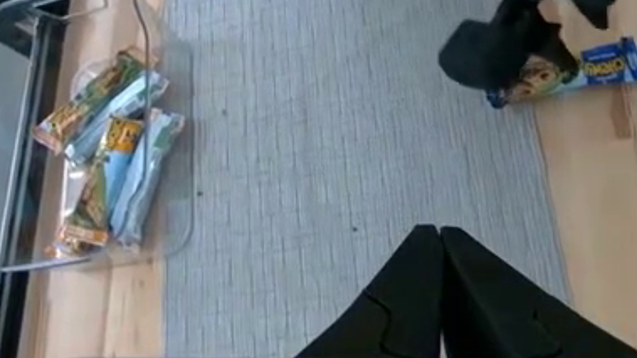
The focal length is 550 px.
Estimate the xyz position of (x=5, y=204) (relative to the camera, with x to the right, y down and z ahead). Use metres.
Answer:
(-0.318, 0.025, 0.609)

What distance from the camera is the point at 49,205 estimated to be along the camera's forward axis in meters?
0.607

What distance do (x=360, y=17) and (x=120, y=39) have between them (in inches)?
10.93

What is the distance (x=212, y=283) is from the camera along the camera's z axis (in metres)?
0.521

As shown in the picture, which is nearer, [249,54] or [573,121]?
[573,121]

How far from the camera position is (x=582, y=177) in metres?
0.430

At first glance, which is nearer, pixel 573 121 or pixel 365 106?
pixel 573 121

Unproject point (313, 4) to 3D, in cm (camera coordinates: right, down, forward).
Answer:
(-0.4, -18.1, 56.3)

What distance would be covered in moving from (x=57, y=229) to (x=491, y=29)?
0.473 meters

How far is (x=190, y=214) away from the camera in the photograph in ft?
1.795

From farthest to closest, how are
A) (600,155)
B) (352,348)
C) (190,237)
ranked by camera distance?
(190,237) > (600,155) > (352,348)

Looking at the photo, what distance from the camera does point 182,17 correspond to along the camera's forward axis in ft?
2.017

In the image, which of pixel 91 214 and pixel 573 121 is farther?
pixel 91 214

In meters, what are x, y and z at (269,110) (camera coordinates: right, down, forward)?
(-0.046, -0.068, 0.548)

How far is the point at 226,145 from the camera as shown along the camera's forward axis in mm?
554

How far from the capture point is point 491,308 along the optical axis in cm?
6.9

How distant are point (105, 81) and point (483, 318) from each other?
23.20 inches

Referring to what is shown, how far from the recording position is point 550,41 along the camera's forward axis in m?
0.377

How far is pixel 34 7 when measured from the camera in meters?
0.651

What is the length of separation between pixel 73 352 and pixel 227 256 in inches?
6.87

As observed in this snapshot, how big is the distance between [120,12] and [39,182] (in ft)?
0.676

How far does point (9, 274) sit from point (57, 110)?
0.179 m

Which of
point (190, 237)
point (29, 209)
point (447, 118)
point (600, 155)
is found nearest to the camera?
point (600, 155)
